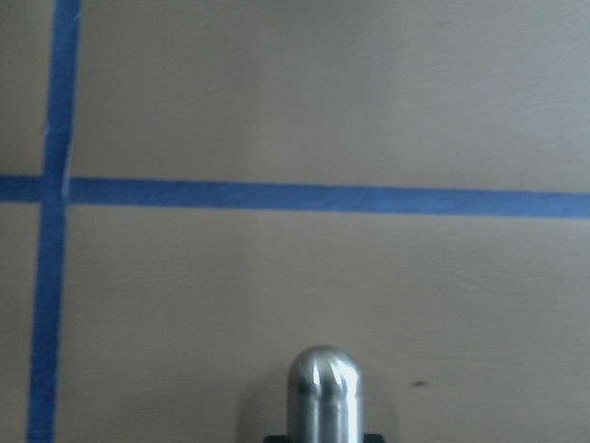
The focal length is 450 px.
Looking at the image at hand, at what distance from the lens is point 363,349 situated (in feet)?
0.625

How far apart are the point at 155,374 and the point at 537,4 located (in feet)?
0.764

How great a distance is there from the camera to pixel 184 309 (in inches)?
7.31

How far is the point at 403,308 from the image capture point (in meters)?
0.193

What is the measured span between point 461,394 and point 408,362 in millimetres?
27

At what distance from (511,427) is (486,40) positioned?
0.170m

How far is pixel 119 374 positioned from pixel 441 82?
185 millimetres

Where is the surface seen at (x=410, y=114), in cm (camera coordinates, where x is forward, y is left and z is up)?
(19.8, -5.1, 4.7)

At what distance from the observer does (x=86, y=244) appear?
18.5 centimetres

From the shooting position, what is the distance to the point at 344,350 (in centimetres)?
18.9

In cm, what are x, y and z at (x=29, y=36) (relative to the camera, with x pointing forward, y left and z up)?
(18.7, 11.1, 7.7)

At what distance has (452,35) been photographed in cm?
20.1

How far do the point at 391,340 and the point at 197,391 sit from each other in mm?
83

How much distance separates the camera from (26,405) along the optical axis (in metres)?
0.180

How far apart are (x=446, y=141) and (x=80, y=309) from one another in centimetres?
17.0

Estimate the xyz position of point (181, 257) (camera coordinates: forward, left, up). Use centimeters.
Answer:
(18.7, 4.7, -1.5)

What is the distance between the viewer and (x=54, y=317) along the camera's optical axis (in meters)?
0.182

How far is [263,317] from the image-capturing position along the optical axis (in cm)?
18.8
